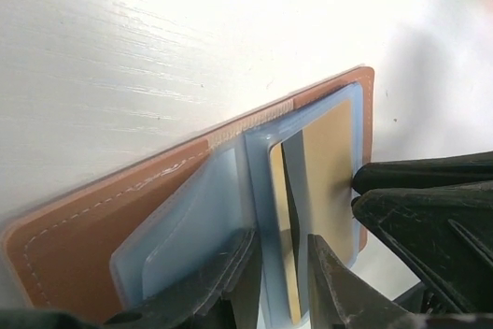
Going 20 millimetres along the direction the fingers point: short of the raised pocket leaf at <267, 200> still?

no

